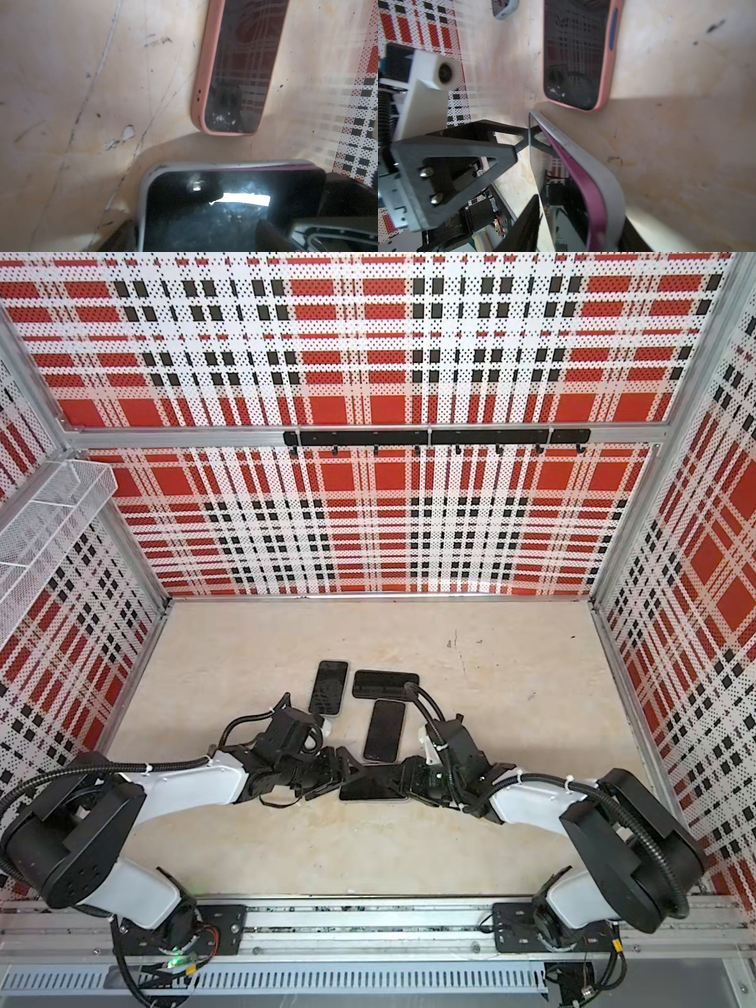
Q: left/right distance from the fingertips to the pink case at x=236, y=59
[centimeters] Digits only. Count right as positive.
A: +2.8
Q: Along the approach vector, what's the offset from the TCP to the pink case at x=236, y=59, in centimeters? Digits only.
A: 5.8
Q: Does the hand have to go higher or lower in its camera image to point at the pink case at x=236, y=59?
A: up
